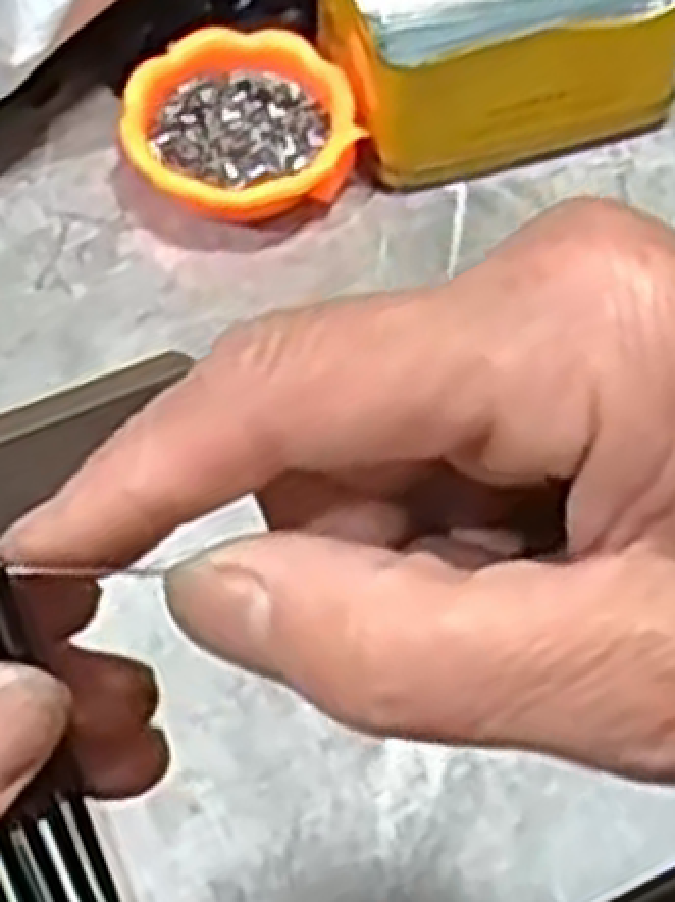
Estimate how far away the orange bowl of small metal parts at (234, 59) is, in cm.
53.8
